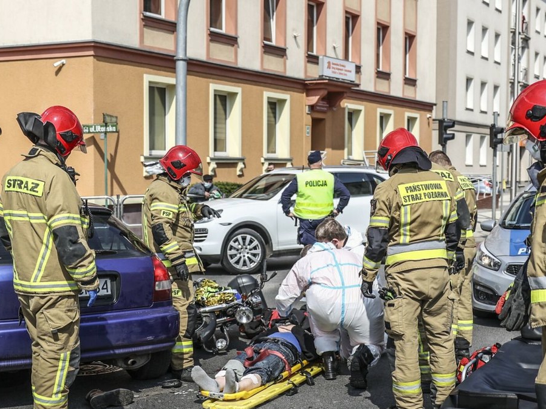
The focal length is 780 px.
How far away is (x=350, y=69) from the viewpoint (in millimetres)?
24967

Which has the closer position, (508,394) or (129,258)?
(508,394)

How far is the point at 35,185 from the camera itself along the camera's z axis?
4.67 m

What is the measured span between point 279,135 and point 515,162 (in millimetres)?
6964

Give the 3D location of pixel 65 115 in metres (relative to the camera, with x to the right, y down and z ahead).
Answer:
(-1.32, -0.56, 5.02)

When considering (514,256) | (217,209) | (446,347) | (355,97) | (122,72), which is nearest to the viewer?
(446,347)

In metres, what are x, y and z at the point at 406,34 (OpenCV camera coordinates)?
(5.14, -6.56, 29.91)

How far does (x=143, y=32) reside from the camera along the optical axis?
18.3m

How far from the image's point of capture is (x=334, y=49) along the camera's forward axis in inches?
986

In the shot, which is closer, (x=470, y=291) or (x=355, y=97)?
(x=470, y=291)

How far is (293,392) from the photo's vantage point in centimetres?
575

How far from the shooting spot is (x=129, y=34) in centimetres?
1798

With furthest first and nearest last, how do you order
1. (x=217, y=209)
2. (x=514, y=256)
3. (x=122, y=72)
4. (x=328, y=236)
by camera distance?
(x=122, y=72) > (x=217, y=209) > (x=514, y=256) > (x=328, y=236)

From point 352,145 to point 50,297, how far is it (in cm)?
2298

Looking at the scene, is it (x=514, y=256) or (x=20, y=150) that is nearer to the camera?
(x=514, y=256)

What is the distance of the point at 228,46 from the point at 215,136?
2409mm

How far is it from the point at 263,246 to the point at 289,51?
11.5 m

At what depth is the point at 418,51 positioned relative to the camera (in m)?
30.8

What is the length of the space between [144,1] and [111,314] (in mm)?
14111

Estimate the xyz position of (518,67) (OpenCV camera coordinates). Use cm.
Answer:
(853, -476, 2686)

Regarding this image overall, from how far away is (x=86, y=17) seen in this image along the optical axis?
17022 mm

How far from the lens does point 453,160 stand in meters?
35.1

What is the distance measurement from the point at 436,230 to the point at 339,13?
69.0 ft
